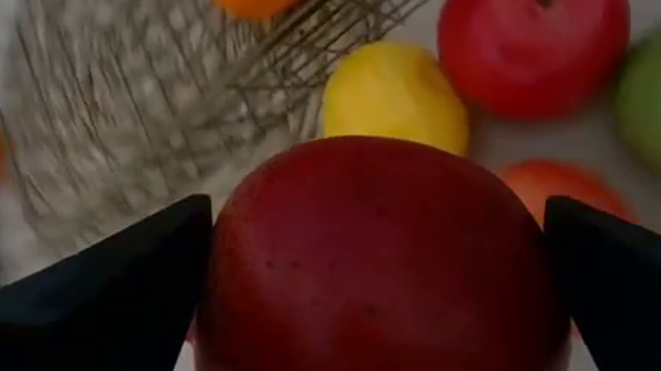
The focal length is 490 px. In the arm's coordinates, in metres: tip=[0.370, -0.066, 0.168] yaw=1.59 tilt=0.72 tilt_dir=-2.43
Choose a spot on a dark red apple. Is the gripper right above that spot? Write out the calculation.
Dark red apple: pixel (376, 269)
Going straight down, the gripper lands at: (387, 222)
Offset right in the picture ~ 0.006 m (measured parallel to the ground, though from here the point appears left of the landing spot)
Offset up in the picture ~ -0.008 m
Picture right, in the arm's axes = (cos(yaw), sin(yaw)) = (cos(1.59), sin(1.59)) = (-0.019, 1.000)
Picture up, in the arm's axes = (-sin(yaw), cos(yaw)) = (-1.000, -0.019)
Move = offset right * picture right + offset up * picture up = 0.006 * (-0.019, 1.000) + (-0.008) * (-1.000, -0.019) = (0.008, 0.006) m
Target = tip + move = (0.370, -0.066) + (0.008, 0.006) = (0.378, -0.060) m
Distance to move = sqrt(0.008**2 + 0.006**2) = 0.010 m
Lined up (within 0.02 m)? 0.010 < 0.02, so yes
